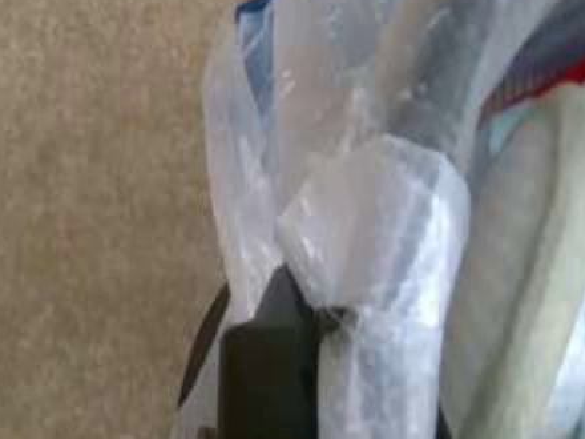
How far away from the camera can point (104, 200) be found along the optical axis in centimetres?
41.7

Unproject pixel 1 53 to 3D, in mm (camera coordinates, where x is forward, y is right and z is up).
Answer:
(419, -189, 80)

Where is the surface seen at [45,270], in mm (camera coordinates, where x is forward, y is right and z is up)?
(391, -152, -23)

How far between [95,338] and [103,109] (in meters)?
0.117

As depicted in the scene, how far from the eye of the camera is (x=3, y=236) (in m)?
0.386

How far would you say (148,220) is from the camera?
1.393 ft

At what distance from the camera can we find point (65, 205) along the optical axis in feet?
1.332

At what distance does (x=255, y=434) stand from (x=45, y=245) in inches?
12.78

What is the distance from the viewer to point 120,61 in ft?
1.469

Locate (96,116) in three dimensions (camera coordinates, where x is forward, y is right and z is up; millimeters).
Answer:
(430, -130, 51)

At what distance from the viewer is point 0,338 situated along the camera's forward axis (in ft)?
1.213

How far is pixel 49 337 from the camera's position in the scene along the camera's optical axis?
0.381 meters

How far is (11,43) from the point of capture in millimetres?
423

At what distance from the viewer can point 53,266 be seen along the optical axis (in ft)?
1.290
